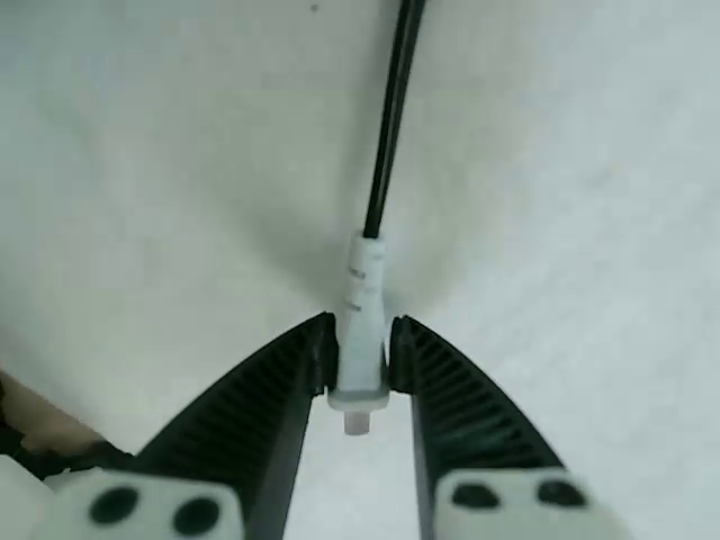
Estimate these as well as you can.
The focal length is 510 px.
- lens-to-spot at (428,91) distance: 0.10 m
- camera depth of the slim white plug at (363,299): 0.12 m
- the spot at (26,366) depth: 0.16 m
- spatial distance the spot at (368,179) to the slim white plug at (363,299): 0.03 m
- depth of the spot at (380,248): 0.11 m
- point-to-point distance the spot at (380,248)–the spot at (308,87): 0.04 m
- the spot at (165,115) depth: 0.11 m
